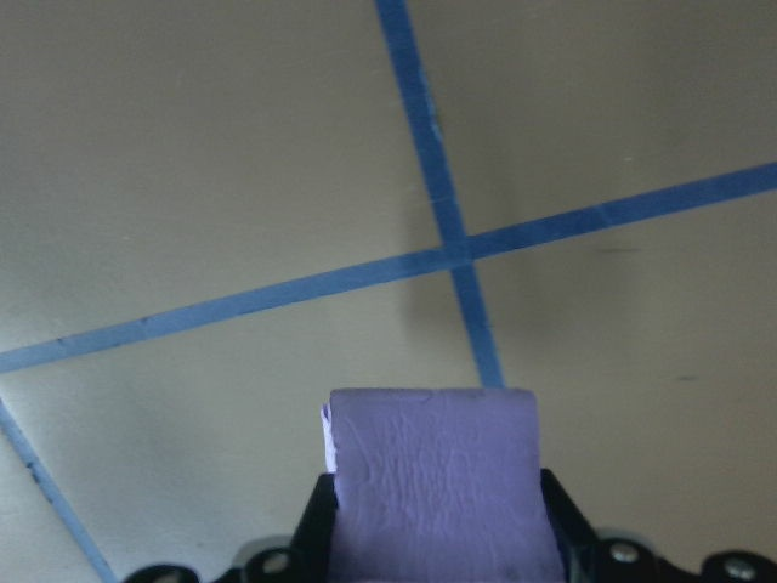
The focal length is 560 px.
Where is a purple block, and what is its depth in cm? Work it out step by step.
Pixel: (438, 488)
Edge pixels: (335, 486), (539, 486)
Apparent size = 539 - 335 = 204 px
Actual size ≈ 5.4 cm
Distance = focal length * actual size / apparent size = 560 * 5.4 / 204 = 14.8 cm
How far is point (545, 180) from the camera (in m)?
0.203
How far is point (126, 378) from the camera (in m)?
0.257
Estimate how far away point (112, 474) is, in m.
0.282
